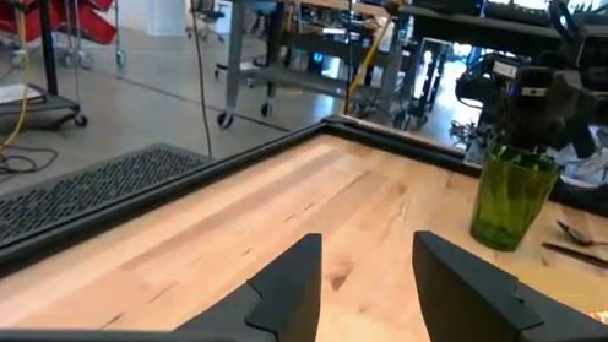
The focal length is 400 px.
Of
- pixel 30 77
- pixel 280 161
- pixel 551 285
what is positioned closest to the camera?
pixel 551 285

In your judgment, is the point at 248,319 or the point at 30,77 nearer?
the point at 248,319

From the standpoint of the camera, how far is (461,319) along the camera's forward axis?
0.07 meters

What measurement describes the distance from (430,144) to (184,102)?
3009 mm

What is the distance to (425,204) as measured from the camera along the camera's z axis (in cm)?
57.4

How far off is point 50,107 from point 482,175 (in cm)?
268.8

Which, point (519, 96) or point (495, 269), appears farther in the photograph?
point (519, 96)

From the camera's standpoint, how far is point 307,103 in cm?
408.7

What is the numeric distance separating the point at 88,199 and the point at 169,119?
2.40m

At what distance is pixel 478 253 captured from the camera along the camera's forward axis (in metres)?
0.46

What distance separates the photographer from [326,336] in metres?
0.31

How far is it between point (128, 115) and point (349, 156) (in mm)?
2648

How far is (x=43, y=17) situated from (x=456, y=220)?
3192mm

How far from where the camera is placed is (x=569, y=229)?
0.55 m

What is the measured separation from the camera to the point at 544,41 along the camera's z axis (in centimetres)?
86.5

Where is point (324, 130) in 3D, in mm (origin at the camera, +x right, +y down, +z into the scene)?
(43, -83, 820)

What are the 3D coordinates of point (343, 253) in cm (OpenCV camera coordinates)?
(4.4, 8.9, 42.6)

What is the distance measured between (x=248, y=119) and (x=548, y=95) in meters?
2.90

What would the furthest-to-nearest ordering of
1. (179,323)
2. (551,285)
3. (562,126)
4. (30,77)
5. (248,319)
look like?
(30,77) > (562,126) > (551,285) > (179,323) > (248,319)

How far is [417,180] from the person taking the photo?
0.65 meters

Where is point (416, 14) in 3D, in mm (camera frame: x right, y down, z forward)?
(285, -397, 994)

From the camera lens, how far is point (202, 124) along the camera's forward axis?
3.05m

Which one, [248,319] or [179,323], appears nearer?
[248,319]
